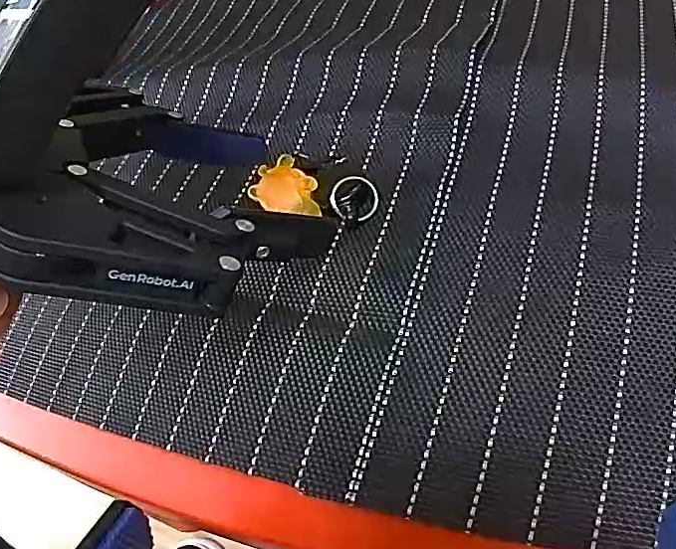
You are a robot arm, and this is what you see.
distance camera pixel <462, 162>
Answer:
26.7 centimetres
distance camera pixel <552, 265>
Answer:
22.4 centimetres
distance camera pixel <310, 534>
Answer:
19.6 centimetres
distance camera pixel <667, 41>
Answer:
27.1 centimetres
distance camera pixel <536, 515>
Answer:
17.5 centimetres
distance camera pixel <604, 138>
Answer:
24.9 centimetres
